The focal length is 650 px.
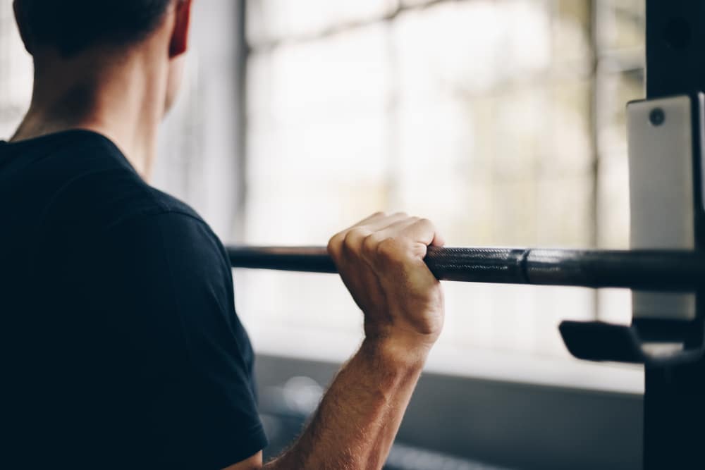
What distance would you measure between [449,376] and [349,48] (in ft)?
6.78

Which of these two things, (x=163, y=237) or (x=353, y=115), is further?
(x=353, y=115)

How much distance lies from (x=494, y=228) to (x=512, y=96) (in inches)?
25.8

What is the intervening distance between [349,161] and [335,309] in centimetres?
90

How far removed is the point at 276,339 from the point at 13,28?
255 cm

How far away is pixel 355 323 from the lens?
3.81 m

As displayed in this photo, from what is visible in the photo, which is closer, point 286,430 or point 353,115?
point 286,430

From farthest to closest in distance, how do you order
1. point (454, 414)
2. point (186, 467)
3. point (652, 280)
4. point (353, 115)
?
point (353, 115) → point (454, 414) → point (186, 467) → point (652, 280)

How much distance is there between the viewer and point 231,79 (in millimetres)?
4488

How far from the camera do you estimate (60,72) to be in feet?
2.72

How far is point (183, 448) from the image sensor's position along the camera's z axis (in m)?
0.61

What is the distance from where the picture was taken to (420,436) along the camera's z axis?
3.16m

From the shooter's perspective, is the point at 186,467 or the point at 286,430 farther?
the point at 286,430

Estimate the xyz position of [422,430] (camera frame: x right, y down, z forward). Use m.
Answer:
(0.34, 0.95, 3.16)

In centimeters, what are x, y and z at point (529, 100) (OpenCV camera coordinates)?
(86, -65, 316)

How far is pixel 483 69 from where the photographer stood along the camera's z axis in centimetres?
330

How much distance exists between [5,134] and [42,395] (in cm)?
384

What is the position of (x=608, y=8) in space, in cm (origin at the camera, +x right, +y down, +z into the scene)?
(116, -103, 295)

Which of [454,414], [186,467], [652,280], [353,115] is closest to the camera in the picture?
[652,280]

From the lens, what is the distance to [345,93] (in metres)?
3.98

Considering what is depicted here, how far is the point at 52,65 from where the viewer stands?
84cm

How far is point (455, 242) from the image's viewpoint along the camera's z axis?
3.37 meters

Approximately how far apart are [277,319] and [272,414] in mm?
1088
